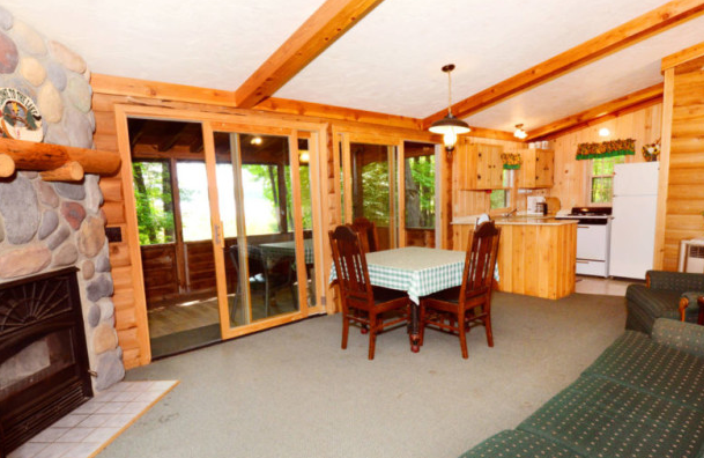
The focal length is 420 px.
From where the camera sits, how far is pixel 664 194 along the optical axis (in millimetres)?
4683

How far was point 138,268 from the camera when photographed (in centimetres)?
352

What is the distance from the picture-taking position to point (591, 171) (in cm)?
685

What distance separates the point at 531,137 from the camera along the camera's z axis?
23.2 ft

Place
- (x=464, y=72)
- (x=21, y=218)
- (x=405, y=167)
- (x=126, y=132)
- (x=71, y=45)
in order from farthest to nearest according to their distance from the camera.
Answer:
1. (x=405, y=167)
2. (x=464, y=72)
3. (x=126, y=132)
4. (x=71, y=45)
5. (x=21, y=218)

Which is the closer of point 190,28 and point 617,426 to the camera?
point 617,426

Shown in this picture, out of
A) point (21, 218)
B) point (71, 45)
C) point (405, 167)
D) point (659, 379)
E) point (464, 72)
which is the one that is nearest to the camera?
point (659, 379)

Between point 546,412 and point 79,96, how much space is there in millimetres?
3388

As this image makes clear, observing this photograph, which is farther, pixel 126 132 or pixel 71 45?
pixel 126 132

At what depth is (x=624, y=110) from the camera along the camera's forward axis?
6411 millimetres

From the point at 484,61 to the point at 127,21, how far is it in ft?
9.76

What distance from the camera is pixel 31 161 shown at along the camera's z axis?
7.70 ft

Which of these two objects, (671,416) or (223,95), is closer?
(671,416)

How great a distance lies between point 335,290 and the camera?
187 inches

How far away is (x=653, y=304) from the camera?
296cm

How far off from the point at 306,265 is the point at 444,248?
7.65 ft

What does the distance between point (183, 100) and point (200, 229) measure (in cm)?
276

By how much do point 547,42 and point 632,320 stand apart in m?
2.65

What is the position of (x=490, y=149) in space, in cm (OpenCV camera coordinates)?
(208, -117, 615)

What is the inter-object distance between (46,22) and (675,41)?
539cm

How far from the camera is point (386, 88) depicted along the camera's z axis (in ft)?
14.5

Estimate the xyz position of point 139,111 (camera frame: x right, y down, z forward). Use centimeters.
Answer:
(-167, -92, 352)

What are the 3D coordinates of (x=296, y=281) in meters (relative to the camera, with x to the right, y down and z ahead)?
(-0.60, 0.60, 4.66)
